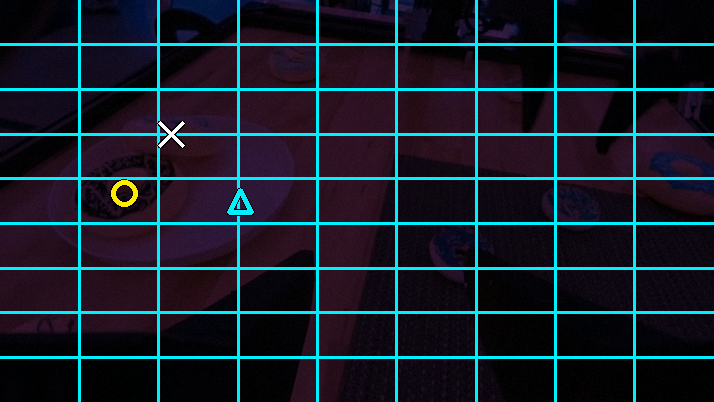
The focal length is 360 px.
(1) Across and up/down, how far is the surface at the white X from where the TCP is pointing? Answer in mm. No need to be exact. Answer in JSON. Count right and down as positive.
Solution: {"right_mm": -168, "down_mm": -9}
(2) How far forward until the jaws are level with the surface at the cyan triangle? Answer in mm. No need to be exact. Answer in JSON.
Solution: {"value_mm": 203}
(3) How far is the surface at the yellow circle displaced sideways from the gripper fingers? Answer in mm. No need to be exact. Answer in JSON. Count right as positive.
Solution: {"right_mm": -190}
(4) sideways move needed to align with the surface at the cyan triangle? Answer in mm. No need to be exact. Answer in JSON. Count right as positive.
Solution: {"right_mm": -115}
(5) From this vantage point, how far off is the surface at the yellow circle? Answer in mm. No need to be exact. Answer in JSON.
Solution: {"value_mm": 273}
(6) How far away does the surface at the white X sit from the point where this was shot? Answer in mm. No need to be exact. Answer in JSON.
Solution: {"value_mm": 301}
